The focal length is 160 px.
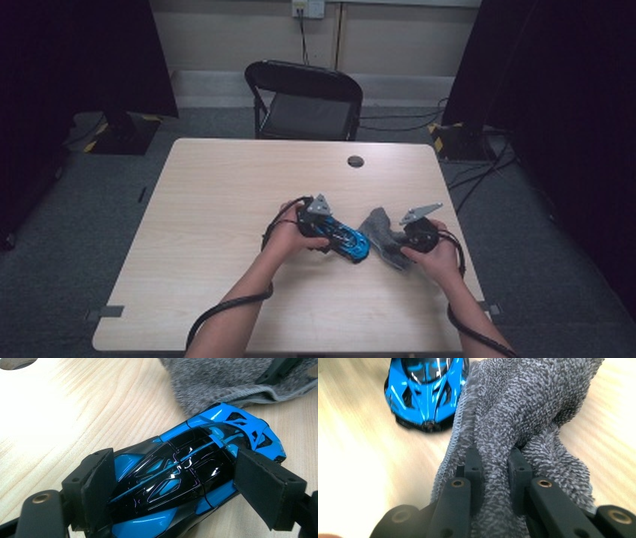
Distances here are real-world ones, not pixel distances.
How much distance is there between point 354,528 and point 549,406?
0.497ft

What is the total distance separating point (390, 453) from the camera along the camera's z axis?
0.133m

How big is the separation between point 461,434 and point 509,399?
0.031 metres

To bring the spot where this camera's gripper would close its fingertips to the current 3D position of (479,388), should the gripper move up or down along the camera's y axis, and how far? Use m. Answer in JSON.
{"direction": "up", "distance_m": 0.042}

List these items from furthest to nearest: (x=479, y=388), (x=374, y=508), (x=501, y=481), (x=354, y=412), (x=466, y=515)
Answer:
1. (x=354, y=412)
2. (x=374, y=508)
3. (x=479, y=388)
4. (x=501, y=481)
5. (x=466, y=515)

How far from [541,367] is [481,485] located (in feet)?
0.210

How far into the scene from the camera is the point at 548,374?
80mm

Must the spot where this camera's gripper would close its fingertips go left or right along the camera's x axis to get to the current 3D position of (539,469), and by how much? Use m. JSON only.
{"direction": "right", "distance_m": 0.021}

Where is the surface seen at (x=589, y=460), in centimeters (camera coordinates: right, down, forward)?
(8.1, 0.9, 11.6)

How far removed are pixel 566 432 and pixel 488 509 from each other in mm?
94

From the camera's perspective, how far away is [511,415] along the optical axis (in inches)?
3.05

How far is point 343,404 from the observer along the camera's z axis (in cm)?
15.5

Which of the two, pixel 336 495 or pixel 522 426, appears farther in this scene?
pixel 336 495

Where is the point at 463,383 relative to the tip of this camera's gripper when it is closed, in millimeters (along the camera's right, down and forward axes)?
(-19, -55, 11)

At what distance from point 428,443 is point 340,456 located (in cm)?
7.6

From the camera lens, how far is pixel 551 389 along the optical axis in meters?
0.081

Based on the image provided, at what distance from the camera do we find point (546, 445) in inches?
3.32

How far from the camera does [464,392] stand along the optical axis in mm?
102

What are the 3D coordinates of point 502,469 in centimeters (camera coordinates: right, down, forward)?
(1.1, 1.0, 7.4)

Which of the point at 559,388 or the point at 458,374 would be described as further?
the point at 458,374

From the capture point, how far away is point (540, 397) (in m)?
0.080

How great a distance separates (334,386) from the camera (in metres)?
0.164

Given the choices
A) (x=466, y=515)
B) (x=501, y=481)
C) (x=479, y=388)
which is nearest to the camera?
(x=466, y=515)

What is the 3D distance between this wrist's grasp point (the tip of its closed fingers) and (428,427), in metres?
0.052

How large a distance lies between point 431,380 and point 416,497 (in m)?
0.089

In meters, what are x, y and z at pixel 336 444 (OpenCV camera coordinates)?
(-0.121, -0.003, 0.141)

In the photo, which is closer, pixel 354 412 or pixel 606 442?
pixel 606 442
